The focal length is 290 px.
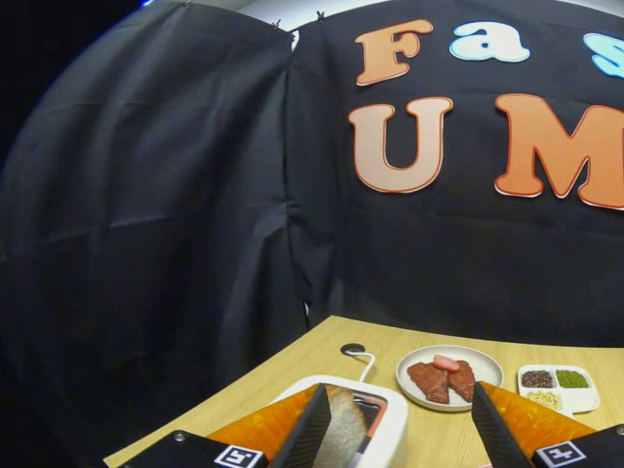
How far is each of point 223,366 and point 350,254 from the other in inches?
23.03

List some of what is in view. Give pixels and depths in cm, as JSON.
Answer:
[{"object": "pale round plate", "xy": [485, 369], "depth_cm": 41.2}, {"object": "white divided tray", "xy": [585, 398], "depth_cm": 23.6}, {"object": "wooden table", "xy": [618, 414], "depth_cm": 16.1}]

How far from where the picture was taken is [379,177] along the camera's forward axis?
2.672 ft

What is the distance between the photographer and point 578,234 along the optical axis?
0.465m

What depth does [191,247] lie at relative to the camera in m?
0.775

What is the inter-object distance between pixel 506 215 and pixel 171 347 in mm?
998

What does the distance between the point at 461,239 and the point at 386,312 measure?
1.205ft

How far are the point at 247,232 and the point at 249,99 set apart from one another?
51.8cm

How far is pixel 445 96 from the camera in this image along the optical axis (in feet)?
2.145

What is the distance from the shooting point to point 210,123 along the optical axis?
80.0 centimetres

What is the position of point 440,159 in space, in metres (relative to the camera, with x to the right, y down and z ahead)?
(0.323, -0.237, 0.686)

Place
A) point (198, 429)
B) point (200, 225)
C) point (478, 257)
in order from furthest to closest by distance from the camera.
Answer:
1. point (200, 225)
2. point (478, 257)
3. point (198, 429)

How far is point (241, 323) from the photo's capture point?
0.834 m

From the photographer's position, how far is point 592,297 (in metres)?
0.435

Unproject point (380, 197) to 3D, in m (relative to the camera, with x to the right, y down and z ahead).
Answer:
(0.195, -0.126, 0.823)

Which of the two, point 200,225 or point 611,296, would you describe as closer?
point 611,296

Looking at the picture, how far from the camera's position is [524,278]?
56.3 cm
